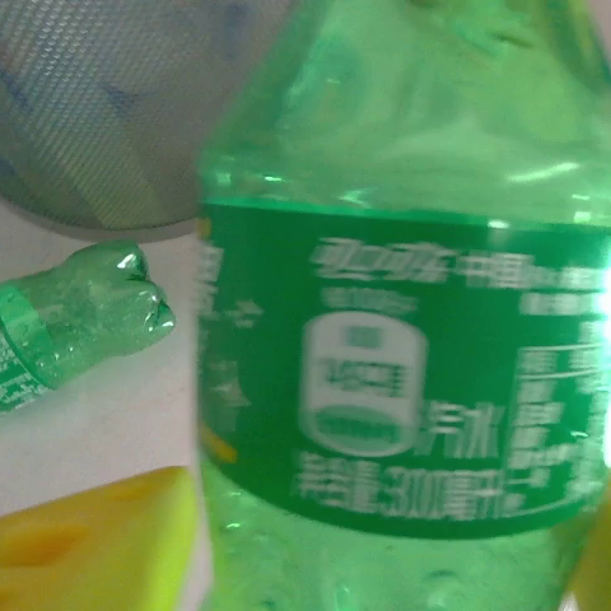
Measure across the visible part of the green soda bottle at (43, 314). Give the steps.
Physical span ~ 5.6 cm
Edge pixels: (28, 276), (69, 379)
Span in pixels = sqrt((69 - 28)**2 + (379 - 276)**2) = 111 px
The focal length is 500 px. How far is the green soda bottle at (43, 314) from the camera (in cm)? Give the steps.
Depth = focal length * physical span / span in pixels = 500 * 5.6 / 111 = 25.2 cm
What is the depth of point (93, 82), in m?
0.21
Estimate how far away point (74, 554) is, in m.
0.06
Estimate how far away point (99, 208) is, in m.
0.29
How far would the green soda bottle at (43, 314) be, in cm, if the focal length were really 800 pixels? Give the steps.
Depth = focal length * physical span / span in pixels = 800 * 5.6 / 111 = 40.4 cm
